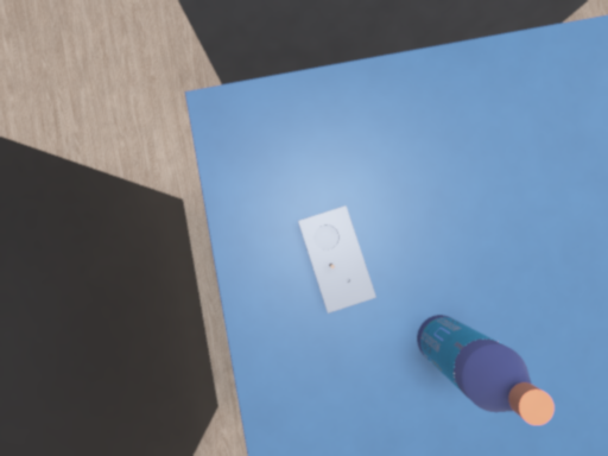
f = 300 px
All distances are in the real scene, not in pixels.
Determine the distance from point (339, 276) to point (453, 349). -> Approx. 16.2 cm.
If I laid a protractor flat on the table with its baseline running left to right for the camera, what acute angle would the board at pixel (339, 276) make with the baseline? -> Approx. 72°.
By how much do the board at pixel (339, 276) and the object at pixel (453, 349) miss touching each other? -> Approx. 8.1 cm.
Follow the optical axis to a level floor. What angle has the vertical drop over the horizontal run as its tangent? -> Approx. 88°.
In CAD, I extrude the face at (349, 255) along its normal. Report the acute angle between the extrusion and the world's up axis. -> Approx. 0°.
